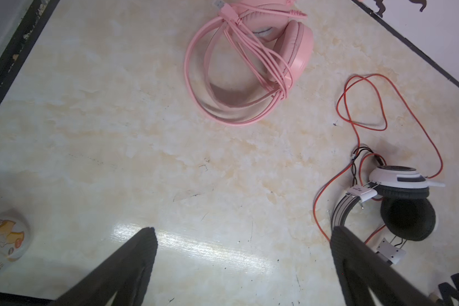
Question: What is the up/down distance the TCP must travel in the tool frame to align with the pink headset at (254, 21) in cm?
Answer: up 10.1

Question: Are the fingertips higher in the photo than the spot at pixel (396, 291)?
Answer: yes

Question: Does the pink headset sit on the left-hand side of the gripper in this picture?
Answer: no

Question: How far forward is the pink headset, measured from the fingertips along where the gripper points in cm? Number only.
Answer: 26.1

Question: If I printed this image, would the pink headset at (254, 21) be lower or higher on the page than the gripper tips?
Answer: higher

